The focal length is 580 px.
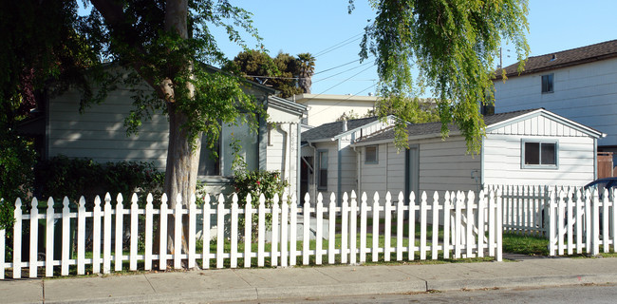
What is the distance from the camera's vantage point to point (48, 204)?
326 inches

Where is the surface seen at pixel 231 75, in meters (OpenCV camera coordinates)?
(-1.28, -1.26, 9.65)

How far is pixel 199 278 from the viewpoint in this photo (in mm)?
8484

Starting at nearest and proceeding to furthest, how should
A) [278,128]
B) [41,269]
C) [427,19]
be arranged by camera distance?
1. [41,269]
2. [427,19]
3. [278,128]

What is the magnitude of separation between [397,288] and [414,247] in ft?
6.43

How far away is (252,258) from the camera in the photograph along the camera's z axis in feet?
33.7

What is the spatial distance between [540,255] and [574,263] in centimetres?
109

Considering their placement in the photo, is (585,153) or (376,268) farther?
(585,153)

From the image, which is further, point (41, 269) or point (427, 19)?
point (427, 19)

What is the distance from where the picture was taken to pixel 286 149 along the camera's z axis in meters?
13.7

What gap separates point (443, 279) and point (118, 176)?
22.6 feet

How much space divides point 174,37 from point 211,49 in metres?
0.84

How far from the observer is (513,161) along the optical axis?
1617 centimetres

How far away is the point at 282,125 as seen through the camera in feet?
44.9

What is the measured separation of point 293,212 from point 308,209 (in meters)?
0.26

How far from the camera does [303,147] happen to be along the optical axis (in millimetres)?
24078

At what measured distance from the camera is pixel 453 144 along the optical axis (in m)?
17.0

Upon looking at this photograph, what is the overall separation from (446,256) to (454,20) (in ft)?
14.2

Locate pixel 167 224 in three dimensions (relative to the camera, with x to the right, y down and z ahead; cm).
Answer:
(-224, 115, 928)

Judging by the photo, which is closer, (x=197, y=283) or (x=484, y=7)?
(x=197, y=283)

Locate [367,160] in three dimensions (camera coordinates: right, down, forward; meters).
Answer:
(2.19, 0.30, 21.61)

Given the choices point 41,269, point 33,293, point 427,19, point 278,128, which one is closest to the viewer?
point 33,293

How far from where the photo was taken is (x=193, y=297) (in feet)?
24.7
